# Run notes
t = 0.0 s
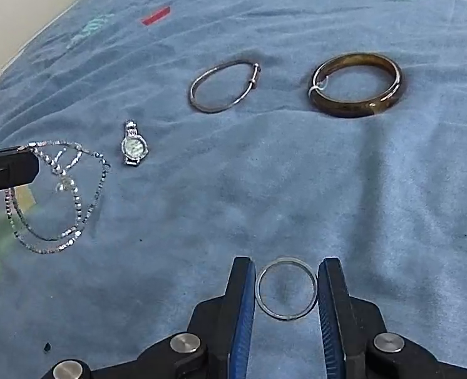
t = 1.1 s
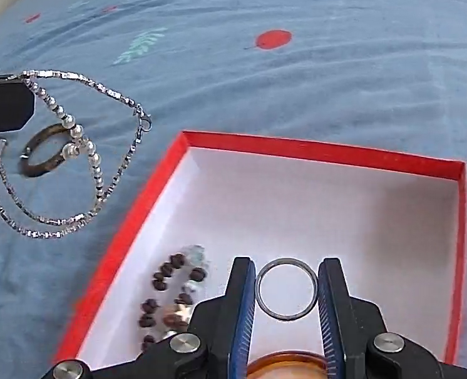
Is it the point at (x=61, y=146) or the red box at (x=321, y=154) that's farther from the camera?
point at (x=61, y=146)
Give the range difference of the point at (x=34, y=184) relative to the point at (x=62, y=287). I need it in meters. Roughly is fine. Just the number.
0.09
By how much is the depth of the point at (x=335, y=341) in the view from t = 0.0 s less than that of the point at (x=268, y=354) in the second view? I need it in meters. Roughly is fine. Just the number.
0.12
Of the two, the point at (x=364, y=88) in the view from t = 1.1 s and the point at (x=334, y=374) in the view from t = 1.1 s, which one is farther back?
point at (x=364, y=88) in the view from t = 1.1 s
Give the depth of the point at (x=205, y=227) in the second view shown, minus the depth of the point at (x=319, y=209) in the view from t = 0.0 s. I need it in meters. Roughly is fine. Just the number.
0.05
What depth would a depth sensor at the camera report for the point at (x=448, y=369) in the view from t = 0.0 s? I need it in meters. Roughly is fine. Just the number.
0.07
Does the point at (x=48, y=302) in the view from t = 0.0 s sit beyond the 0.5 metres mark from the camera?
No.
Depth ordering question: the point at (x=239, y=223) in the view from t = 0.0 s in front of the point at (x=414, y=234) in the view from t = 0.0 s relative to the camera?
No.
